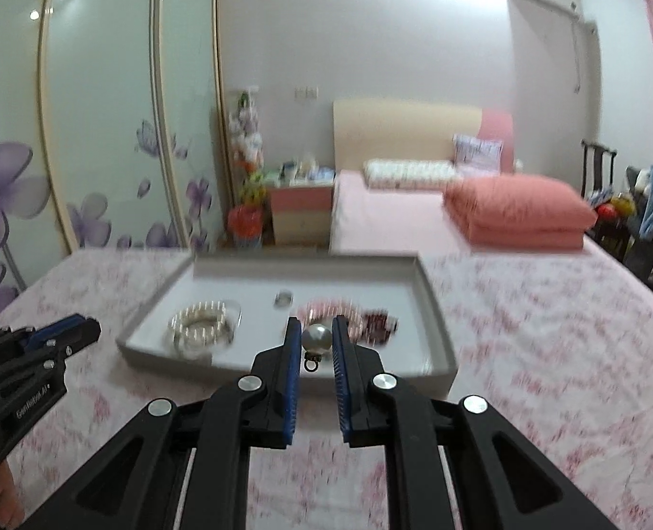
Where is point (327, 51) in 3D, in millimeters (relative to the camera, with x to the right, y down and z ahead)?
(22, -1602, 1801)

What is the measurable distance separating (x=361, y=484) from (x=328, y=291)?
24.7cm

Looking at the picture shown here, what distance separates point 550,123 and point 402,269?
2.72 m

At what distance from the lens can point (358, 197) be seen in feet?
5.54

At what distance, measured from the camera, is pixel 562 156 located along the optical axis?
197.1 centimetres

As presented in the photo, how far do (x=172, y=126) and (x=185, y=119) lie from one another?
0.17 metres

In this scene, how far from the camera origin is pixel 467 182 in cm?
125.8

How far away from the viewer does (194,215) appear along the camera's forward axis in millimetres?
1771

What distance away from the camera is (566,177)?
6.754 ft

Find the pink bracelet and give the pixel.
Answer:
(317,311)

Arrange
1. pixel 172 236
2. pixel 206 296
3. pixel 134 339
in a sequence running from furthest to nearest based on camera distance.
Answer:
pixel 172 236
pixel 206 296
pixel 134 339

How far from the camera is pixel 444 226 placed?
1.32 meters

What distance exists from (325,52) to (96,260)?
83.78 inches

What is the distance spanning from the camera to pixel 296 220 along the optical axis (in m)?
2.10

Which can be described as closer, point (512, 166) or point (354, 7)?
point (354, 7)

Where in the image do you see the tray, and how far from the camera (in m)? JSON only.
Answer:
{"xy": [437, 324], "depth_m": 0.284}

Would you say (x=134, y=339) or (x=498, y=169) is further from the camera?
(x=498, y=169)

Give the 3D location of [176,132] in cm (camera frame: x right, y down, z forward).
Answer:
(-88.5, -77.8, 145.6)

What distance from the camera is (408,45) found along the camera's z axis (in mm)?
1727
